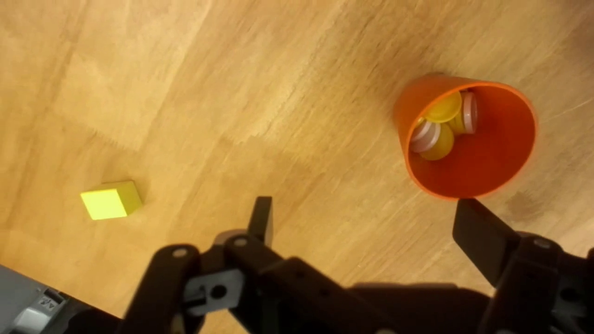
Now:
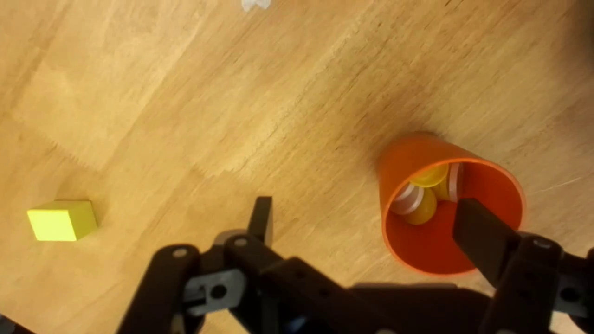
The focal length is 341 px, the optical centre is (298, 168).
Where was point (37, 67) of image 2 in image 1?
[70, 61]
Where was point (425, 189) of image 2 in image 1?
[441, 124]
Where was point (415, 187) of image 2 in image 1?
[432, 124]
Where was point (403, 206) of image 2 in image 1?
[421, 144]
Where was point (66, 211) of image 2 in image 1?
[115, 190]
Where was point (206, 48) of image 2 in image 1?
[220, 20]
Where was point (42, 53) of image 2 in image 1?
[73, 47]
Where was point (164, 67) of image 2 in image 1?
[184, 45]
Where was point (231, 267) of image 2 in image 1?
on the gripper
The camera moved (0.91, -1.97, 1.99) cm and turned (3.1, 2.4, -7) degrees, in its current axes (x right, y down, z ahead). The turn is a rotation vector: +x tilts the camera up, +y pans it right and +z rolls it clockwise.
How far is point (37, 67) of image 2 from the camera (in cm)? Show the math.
Match in image 1: (70, 61)
Lens distortion: small
With the camera's turn undone = (70, 61) rotated by (-3.1, -2.4, 7) degrees = (67, 50)
Shift in x = 67 - 37 = 30 px
Pixels from centre = 67 - 298 = -231 px
Depth = (focal length × move right - pixels from centre × move ahead) / shift = (341 × 0.91 - (-231) × 1.99) / 30 = (310.31 - (-459.69)) / 30 = 770 / 30 = 25.7 cm
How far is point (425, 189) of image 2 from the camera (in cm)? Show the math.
Match in image 1: (441, 124)
Lens distortion: small
With the camera's turn undone = (441, 124) rotated by (-3.1, -2.4, 7) degrees = (427, 160)
Shift in y = 160 - 189 = -29 px
Pixels from centre = 160 - 168 = -8 px
Depth = (focal length × move down - pixels from centre × move ahead) / shift = (341 × (-1.97) - (-8) × 1.99) / (-29) = (-671.77 - (-15.92)) / (-29) = -655.85 / (-29) = 22.6 cm
